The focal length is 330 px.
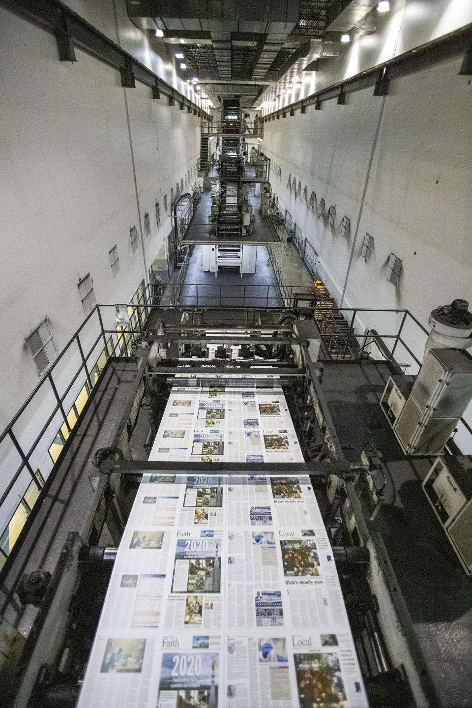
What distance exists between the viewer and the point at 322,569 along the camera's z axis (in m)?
2.17

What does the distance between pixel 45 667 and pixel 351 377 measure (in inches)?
202

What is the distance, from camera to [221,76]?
17875 mm

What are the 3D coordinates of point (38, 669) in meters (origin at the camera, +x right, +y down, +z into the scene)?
(-0.97, 1.55, 1.62)

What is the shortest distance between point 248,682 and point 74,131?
7185mm

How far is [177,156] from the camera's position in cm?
1617

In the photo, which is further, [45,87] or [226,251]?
[226,251]

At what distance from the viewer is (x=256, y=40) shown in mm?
9883

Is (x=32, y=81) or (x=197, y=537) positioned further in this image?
(x=32, y=81)

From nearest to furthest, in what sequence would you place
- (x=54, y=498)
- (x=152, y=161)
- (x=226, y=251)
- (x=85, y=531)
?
(x=85, y=531) < (x=54, y=498) < (x=152, y=161) < (x=226, y=251)

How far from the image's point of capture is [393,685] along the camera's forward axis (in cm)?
171

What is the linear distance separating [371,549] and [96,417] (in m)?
3.86

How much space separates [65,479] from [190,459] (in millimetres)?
1950

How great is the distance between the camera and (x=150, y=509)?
252 cm

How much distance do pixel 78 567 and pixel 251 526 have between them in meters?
1.17

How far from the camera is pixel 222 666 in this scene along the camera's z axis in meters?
1.77

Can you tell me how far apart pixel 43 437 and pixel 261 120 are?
38614 mm

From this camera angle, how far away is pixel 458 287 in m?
5.00

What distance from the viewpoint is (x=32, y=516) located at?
3.48 m

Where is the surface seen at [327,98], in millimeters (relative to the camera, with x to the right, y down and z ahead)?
(3252, -9108, 11734)

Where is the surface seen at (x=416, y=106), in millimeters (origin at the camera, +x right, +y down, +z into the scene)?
(3382, -4637, 6176)

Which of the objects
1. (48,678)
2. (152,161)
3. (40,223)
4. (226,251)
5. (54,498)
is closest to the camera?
(48,678)

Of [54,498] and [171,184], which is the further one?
[171,184]
